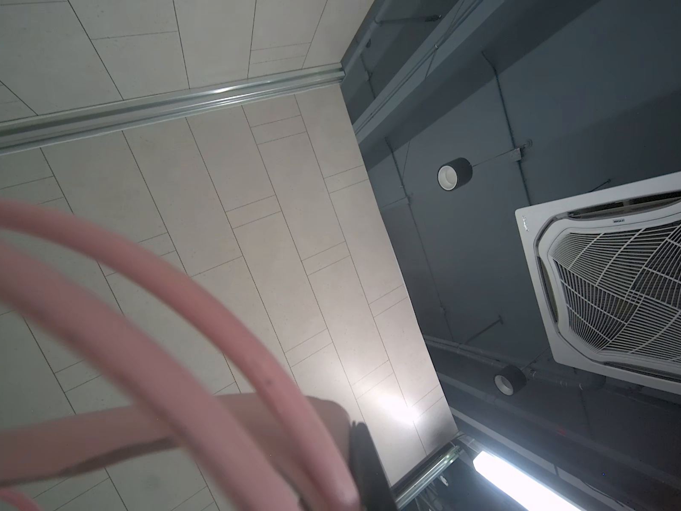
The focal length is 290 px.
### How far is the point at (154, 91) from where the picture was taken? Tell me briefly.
Roughly 56.5 centimeters.

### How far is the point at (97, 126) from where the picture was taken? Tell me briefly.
Roughly 55.5 centimeters.

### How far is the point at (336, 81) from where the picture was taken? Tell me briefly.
Roughly 75.5 centimeters.

